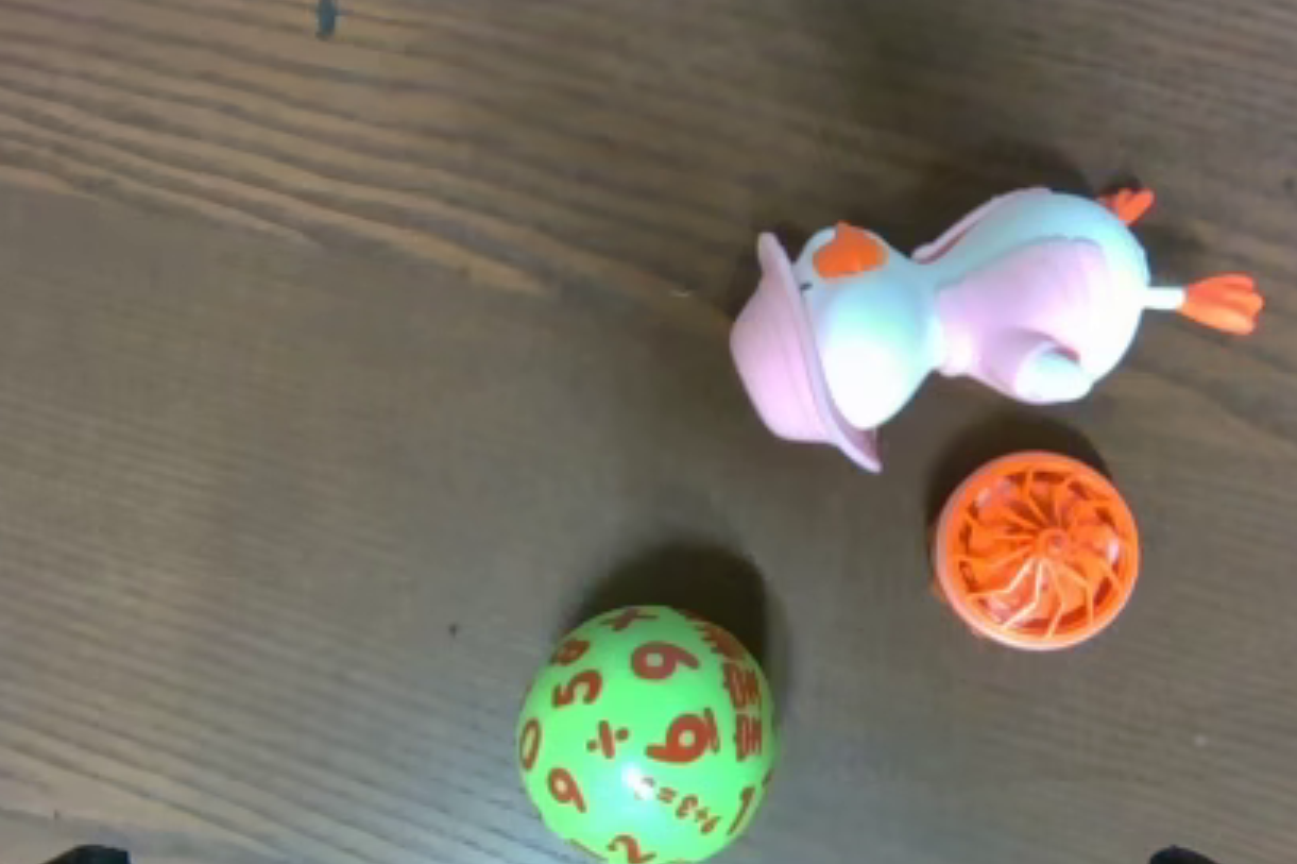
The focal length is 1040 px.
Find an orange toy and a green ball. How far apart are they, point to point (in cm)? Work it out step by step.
Orange toy: pixel (1037, 537), depth ≈ 27.0 cm
Green ball: pixel (648, 731), depth ≈ 23.5 cm
Gap across the image ≈ 11.2 cm
Depth gap = 27.0 - 23.5 = 3.5 cm
Total distance = √(gap across the image² + depth gap²) = √(11.2² + 3.5²) = 11.7 cm
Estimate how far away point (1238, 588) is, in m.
0.290
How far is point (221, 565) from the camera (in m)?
0.316
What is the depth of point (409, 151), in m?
0.320
